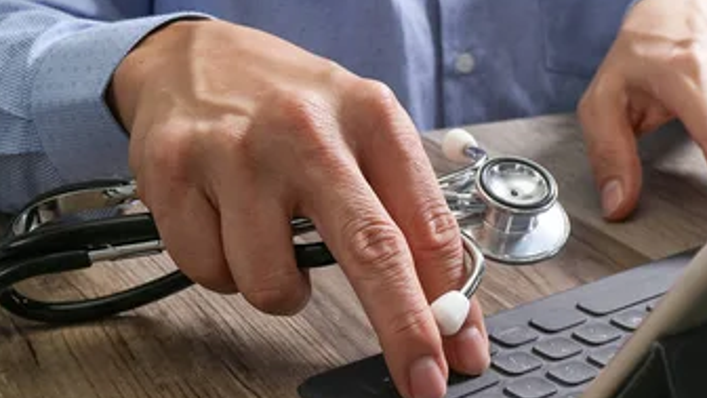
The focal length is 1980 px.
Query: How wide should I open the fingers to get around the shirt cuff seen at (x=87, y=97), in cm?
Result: approximately 6.0 centimeters
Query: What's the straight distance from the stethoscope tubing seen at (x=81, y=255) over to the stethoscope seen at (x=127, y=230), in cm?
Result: approximately 2.6 centimeters
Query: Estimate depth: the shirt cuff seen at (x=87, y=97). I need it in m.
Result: approximately 1.083 meters
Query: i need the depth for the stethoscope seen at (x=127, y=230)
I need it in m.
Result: approximately 0.992 meters
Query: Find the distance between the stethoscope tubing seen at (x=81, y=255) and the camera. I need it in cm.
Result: approximately 98.4 centimeters
